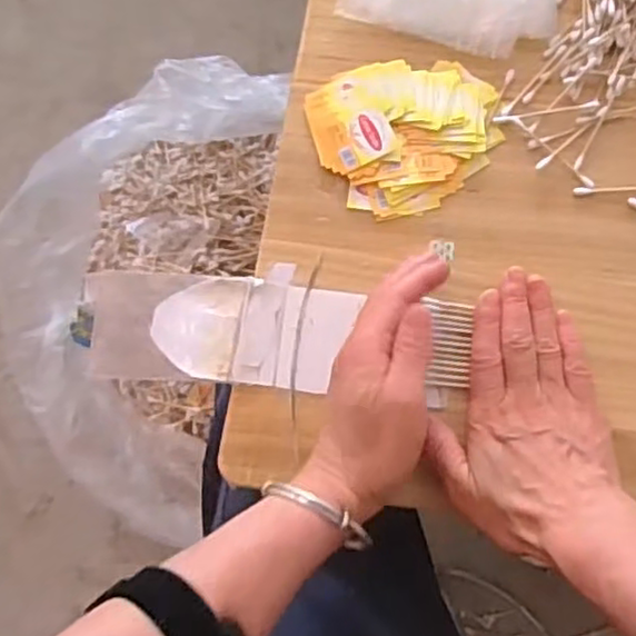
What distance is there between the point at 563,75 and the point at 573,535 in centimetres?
29.6

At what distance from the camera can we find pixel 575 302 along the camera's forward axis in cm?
44.5

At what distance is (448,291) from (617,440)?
0.439 feet

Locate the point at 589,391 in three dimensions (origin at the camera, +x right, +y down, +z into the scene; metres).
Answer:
(0.159, 0.043, 0.417)

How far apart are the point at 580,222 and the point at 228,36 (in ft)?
2.796

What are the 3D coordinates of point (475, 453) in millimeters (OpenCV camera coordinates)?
(89, 75, 410)

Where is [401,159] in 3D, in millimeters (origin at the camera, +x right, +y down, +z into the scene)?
(55, -103, 470)

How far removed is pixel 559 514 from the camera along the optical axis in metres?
0.369

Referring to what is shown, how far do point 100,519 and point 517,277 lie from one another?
75.9cm

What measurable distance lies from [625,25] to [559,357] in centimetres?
23.3

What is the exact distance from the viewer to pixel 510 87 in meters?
0.478

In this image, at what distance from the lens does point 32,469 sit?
107.1 cm

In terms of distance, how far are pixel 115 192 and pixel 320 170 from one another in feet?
1.854

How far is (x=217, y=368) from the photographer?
18.14 inches

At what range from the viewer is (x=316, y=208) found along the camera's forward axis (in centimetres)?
47.7

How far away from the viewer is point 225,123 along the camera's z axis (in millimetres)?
775

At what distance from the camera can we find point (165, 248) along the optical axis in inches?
35.37

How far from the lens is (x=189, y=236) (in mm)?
897
